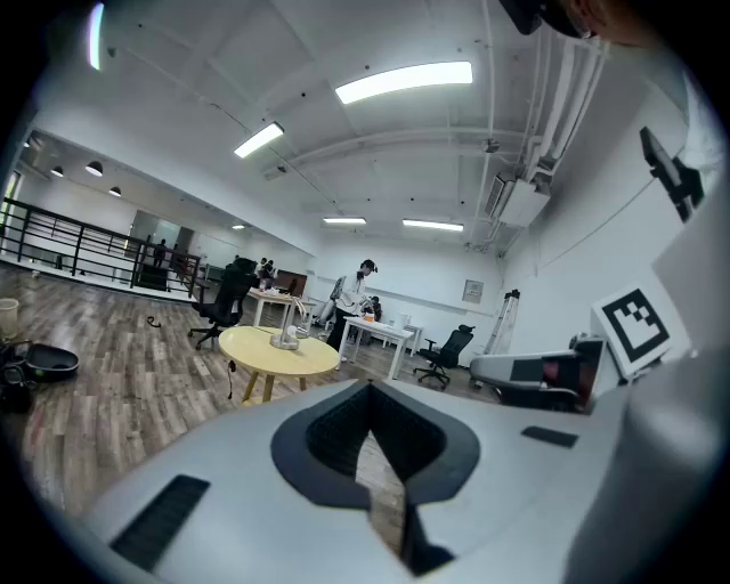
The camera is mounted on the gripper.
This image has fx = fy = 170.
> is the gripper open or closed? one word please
open
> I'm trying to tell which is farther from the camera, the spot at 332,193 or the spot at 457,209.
the spot at 332,193
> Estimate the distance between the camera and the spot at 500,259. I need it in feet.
12.4 feet
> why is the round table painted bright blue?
it's not blue, it's yellow
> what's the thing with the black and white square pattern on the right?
it's a printed square marker, like the kind used for tracking.
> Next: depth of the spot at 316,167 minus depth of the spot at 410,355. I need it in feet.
-3.3 feet
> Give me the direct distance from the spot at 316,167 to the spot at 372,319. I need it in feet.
10.6 feet
